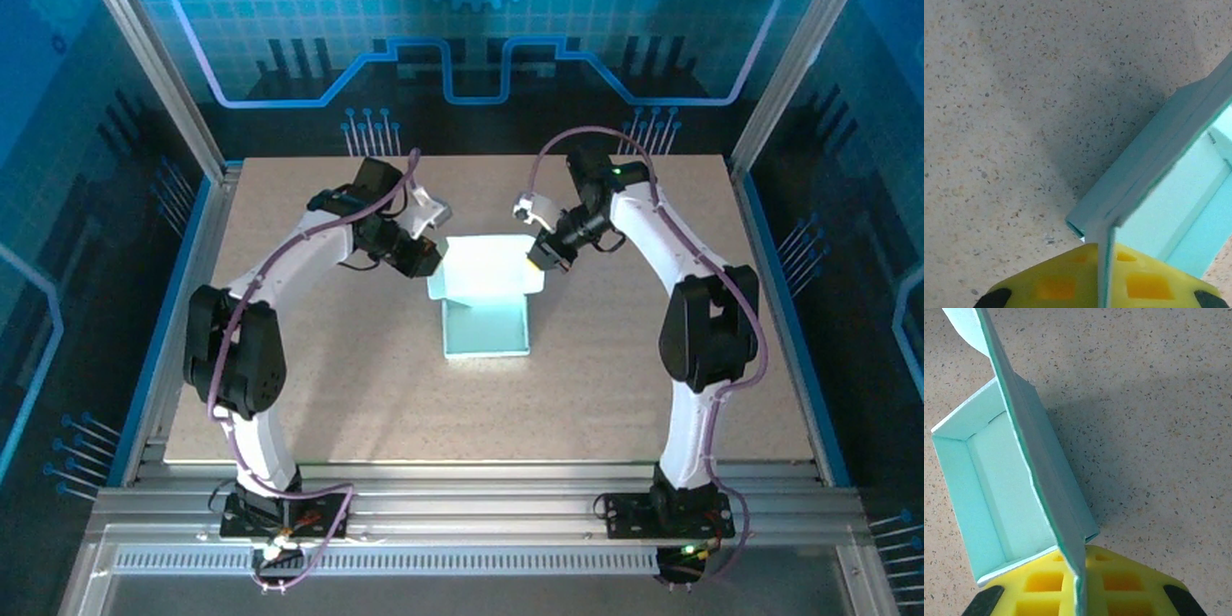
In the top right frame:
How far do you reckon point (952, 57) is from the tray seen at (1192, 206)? 23.9 cm
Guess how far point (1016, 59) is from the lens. 23.7 cm
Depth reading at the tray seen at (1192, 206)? 25.2 cm
